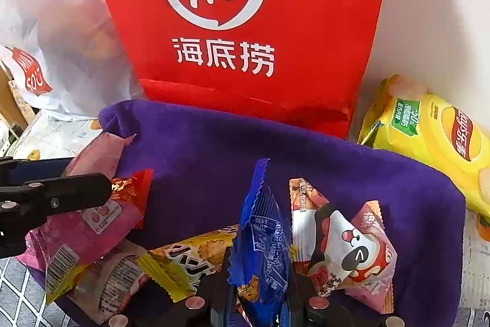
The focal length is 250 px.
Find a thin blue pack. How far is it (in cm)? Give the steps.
Pixel: (259, 269)
Edges: (232, 247), (289, 255)
Apparent size = √((289 − 232)² + (255 − 247)²) = 58 px
Physical size ≈ 2.1 cm
Distance = focal length × physical size ÷ apparent size = 250 × 2.1 ÷ 58 = 9.1 cm
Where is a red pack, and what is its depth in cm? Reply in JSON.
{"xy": [254, 16], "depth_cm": 13.9}
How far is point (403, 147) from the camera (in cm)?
18.9
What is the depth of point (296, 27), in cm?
13.6
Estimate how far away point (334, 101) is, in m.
0.17
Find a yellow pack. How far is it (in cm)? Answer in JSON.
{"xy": [428, 130], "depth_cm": 18.9}
